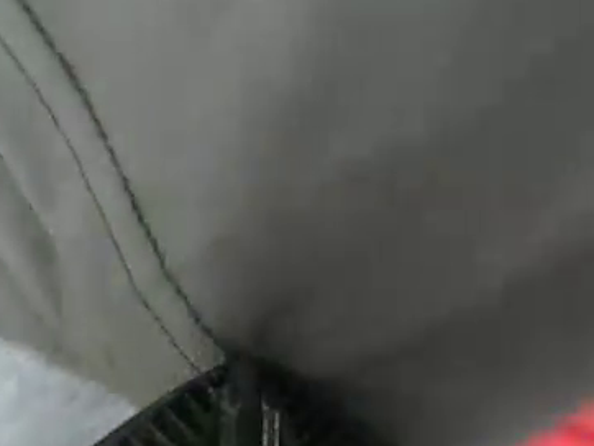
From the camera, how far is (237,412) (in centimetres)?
11.6

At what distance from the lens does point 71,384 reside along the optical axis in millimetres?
225

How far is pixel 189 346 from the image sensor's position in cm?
18.2

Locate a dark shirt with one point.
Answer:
(391,113)

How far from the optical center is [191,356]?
0.600ft

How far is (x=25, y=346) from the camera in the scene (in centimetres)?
21.6

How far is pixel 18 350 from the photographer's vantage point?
221 mm

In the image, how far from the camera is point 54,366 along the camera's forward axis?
223mm

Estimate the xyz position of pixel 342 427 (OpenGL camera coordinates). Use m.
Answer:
(0.007, -0.031, -0.111)

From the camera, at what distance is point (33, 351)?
8.51 inches

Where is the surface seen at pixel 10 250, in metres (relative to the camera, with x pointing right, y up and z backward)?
(-0.075, -0.007, -0.195)
